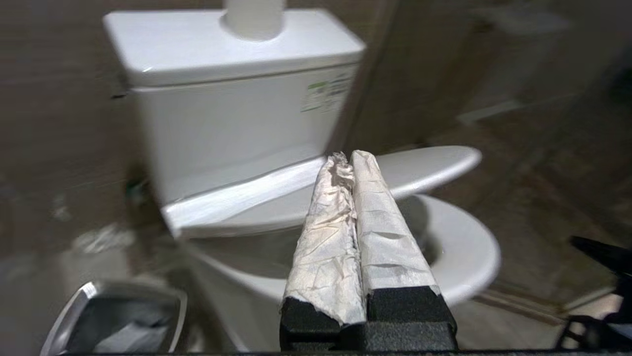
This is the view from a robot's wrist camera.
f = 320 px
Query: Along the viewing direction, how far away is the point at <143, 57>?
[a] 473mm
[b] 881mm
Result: a
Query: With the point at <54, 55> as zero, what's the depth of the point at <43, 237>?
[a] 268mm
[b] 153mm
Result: a
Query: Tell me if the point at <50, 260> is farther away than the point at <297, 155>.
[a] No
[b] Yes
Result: b
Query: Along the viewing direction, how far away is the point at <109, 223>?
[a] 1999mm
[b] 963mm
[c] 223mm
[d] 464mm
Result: b
